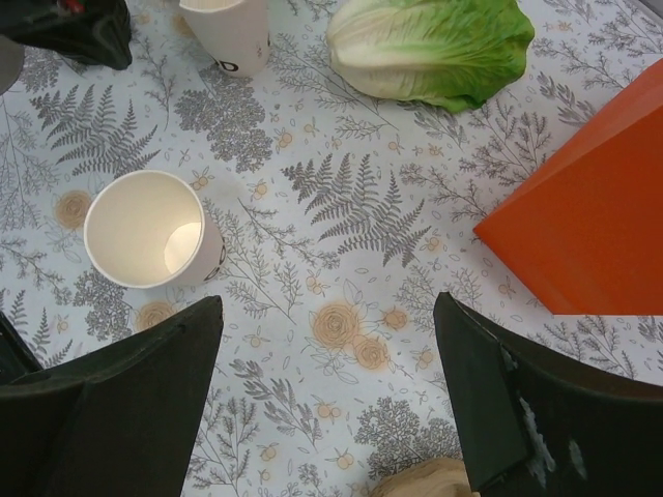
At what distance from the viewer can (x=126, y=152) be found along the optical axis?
0.42m

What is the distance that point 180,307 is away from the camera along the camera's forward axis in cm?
39.1

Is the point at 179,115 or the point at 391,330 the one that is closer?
the point at 391,330

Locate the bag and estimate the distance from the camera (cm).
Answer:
(591, 217), 23.7 cm

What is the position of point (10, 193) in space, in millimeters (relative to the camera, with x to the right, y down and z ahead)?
(-331, -62, 415)

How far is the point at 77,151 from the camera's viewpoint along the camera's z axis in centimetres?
42.1

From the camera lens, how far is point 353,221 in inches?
15.78

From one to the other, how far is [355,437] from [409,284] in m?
0.15

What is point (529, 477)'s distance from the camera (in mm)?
79

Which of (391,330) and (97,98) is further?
(97,98)

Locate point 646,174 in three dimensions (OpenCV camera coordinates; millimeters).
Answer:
(145, -36, 185)

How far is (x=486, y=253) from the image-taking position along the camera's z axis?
39.2cm

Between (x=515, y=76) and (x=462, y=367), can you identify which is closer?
(x=462, y=367)

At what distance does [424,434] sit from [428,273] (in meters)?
0.15

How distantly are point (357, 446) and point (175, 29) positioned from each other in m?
0.47

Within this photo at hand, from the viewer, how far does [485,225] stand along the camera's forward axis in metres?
0.36

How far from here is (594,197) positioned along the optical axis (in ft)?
0.73

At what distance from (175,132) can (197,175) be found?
5.5cm
